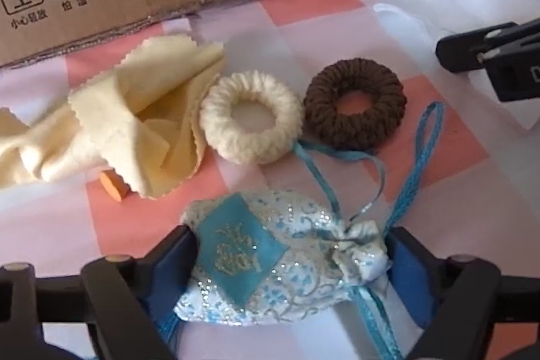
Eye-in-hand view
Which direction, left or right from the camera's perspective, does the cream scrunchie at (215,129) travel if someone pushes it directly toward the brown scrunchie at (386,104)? right
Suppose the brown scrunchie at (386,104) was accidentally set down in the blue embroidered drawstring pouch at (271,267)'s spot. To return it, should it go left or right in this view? right
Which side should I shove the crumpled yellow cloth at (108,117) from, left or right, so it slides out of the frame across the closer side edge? right
